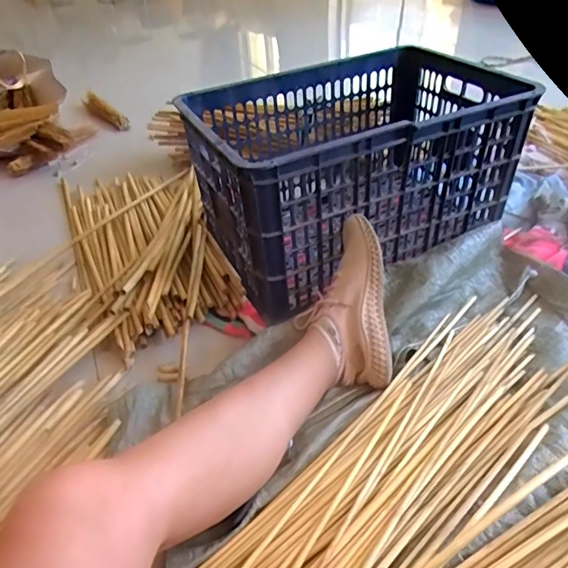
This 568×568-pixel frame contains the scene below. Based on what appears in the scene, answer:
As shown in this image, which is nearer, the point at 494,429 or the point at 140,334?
the point at 494,429

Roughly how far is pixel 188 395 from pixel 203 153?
37.4 cm

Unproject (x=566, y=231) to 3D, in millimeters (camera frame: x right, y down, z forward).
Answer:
(489, -90, 828)

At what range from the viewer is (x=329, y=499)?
0.51 metres

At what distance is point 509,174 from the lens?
0.79 m

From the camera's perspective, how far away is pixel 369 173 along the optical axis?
26.12 inches

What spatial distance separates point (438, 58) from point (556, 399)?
0.64 meters

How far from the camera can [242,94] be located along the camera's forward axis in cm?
84.5

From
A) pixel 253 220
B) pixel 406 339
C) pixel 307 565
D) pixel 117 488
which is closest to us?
pixel 117 488

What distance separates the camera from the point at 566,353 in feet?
2.10

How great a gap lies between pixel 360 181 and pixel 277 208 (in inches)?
5.11

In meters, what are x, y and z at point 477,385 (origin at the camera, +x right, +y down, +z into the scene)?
(0.245, 0.128, 0.604)

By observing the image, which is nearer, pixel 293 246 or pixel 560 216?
pixel 293 246

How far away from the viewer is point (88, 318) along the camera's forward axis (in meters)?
0.79

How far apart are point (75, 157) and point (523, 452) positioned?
4.535 ft

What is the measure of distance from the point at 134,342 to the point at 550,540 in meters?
0.59

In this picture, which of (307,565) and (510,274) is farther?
(510,274)

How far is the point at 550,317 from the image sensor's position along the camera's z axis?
0.69m

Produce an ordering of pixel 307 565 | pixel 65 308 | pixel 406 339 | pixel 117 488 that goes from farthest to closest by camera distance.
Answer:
pixel 65 308
pixel 406 339
pixel 307 565
pixel 117 488

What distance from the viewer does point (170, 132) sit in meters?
1.23

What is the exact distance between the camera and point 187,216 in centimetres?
95.5

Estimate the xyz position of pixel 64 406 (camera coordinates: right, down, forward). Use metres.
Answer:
(-0.306, 0.171, 0.668)

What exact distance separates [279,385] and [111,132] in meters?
1.22
